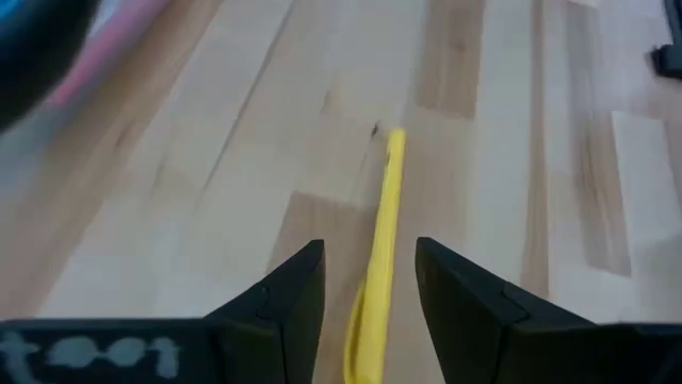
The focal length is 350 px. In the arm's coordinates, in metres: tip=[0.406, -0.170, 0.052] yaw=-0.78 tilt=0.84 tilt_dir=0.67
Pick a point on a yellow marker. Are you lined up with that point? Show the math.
Yellow marker: at (368, 324)
Going straight down, the gripper lands at: (350, 293)
Offset right in the image ≈ 0.007 m
Offset up in the image ≈ -0.014 m
Image right, in the arm's axes = (cos(yaw), sin(yaw)) = (cos(-0.78), sin(-0.78)) = (0.711, -0.703)
Image up, in the arm's axes = (-sin(yaw), cos(yaw)) = (0.703, 0.711)
Move = offset right × image right + offset up × image up = 0.007 × (0.711, -0.703) + (-0.014) × (0.703, 0.711) = (-0.005, -0.015) m
Target = tip + move = (0.406, -0.170) + (-0.005, -0.015) = (0.401, -0.185) m
Length of the move = √((-0.005)² + (-0.015)²) = 0.016 m
Lined up (within 0.02 m)? 0.016 < 0.02, so yes
